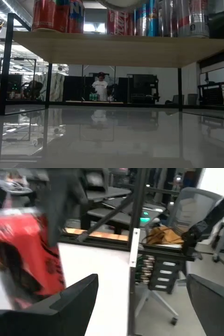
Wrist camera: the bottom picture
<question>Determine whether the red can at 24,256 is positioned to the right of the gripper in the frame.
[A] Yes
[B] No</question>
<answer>[B]</answer>
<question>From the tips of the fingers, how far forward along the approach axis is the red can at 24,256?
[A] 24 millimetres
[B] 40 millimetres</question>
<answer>[B]</answer>
